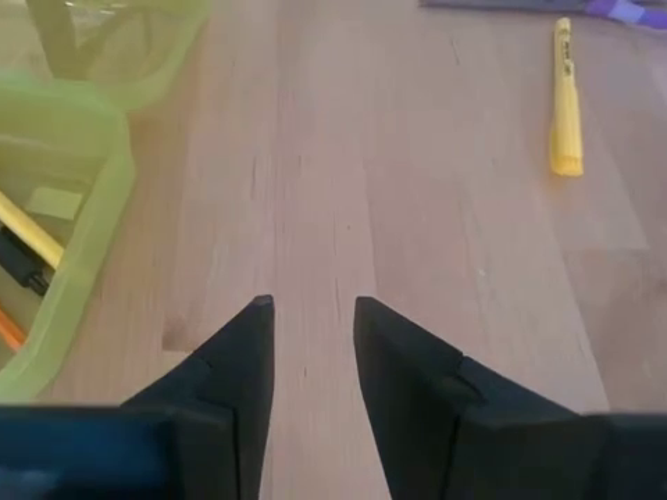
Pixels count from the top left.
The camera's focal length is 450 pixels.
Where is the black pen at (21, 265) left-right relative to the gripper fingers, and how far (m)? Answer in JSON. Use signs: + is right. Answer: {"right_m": -0.119}
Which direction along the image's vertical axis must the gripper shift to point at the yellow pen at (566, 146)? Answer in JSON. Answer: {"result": "up"}
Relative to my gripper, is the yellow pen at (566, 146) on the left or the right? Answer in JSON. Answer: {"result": "right"}
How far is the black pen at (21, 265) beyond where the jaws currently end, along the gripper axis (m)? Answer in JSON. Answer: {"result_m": 0.083}
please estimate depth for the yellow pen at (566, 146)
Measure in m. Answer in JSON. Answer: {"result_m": 0.237}
